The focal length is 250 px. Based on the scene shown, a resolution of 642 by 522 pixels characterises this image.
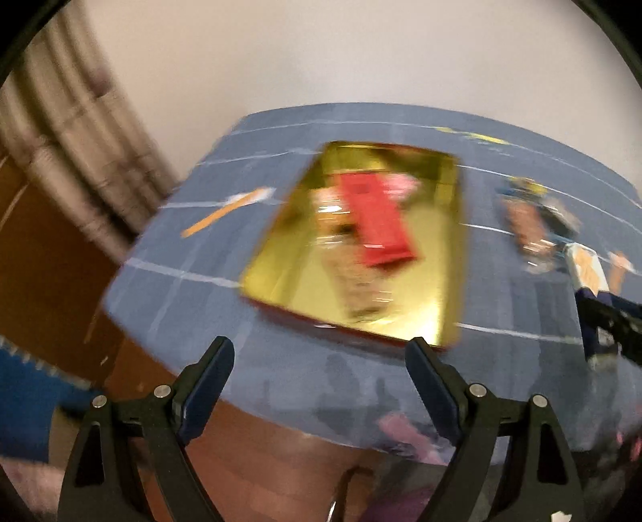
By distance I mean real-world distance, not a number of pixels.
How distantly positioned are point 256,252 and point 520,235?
0.286 m

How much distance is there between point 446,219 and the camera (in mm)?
257

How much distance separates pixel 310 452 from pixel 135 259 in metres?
0.666

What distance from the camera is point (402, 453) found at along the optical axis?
15.2 cm

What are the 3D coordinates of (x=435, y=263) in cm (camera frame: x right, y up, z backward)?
(11.8, 1.0, -23.2)

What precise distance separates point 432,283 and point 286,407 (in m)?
0.177

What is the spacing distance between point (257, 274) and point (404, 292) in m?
0.141

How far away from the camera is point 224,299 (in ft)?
0.837

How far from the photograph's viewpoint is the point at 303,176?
27.4 centimetres

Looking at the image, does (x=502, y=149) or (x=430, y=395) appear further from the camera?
(x=502, y=149)

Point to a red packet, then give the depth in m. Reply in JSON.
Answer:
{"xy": [377, 225], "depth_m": 0.232}

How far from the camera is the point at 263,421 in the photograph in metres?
0.655

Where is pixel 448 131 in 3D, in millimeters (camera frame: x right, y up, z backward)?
(240, 264, -362)

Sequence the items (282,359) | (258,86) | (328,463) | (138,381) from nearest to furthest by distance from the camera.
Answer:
1. (282,359)
2. (258,86)
3. (328,463)
4. (138,381)

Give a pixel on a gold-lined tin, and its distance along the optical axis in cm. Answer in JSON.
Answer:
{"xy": [421, 317], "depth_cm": 20.7}

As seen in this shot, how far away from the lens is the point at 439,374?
7.6 centimetres

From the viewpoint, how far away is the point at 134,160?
687 millimetres

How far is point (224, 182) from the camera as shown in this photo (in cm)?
38.7

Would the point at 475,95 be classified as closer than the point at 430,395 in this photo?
No
